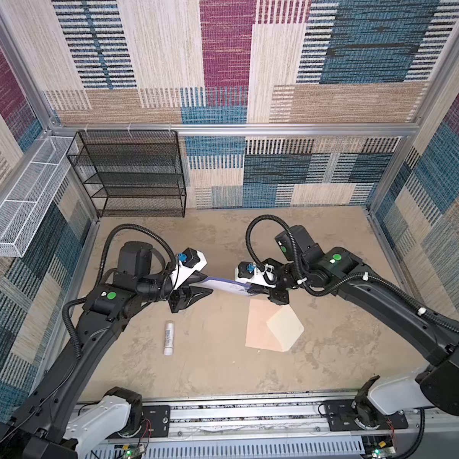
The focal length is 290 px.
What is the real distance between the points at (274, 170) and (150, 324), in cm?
71.7
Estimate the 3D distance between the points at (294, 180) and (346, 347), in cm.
63.6
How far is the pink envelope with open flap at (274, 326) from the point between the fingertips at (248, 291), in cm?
23.8
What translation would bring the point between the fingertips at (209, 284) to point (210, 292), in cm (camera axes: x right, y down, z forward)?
0.5, 1.6, -1.7
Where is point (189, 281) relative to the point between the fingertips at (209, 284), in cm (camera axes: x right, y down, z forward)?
-4.8, -0.7, 0.0
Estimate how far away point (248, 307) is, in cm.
94.8
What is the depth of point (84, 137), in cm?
94.6
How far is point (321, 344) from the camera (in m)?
0.87
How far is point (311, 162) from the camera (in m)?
1.10
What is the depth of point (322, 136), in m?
1.02
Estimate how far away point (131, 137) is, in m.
0.95
